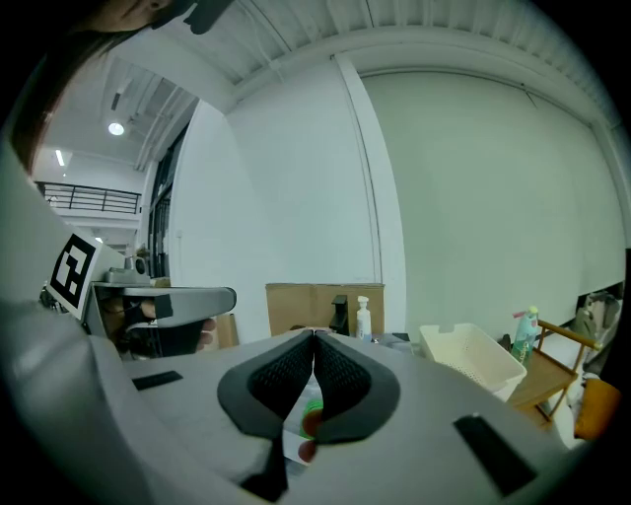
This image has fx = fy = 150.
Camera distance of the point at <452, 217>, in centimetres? Maybe 61.5 centimetres.
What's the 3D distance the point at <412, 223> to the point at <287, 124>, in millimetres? I get 1002 millimetres.
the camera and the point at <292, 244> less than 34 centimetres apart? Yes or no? no
